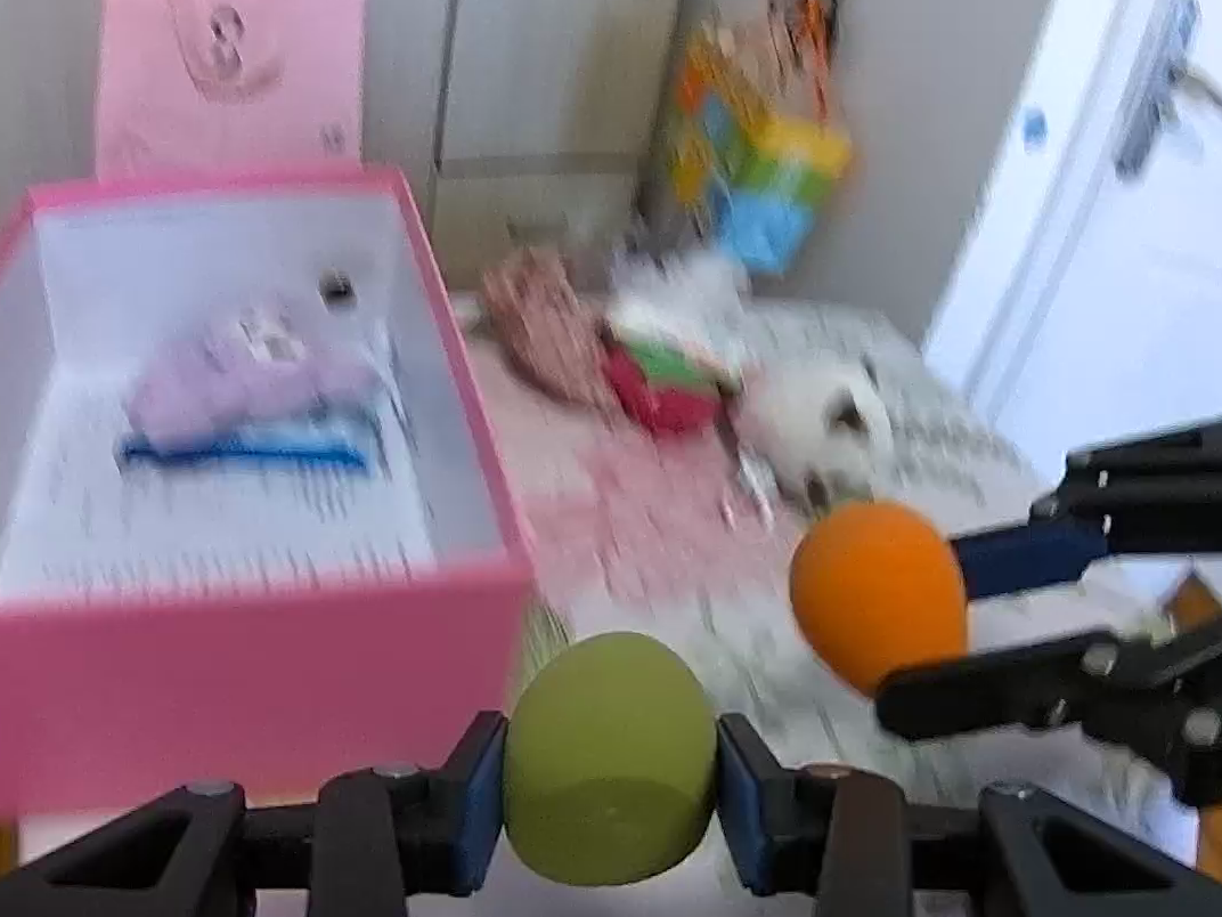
**Measure the width of the green egg-shaped sponge near column 609, row 757 from the image. I need it in mm.**
Around 34 millimetres across.

**How far off is the orange sponge near column 880, row 590 from whoever took this picture in mm?**
Roughly 185 millimetres from the viewpoint.

**How far does the camera sit from the open pink box in mm?**
Estimated at 201 millimetres.

**How far does the camera sit from the pink paper bag in mm?**
That's 804 millimetres.

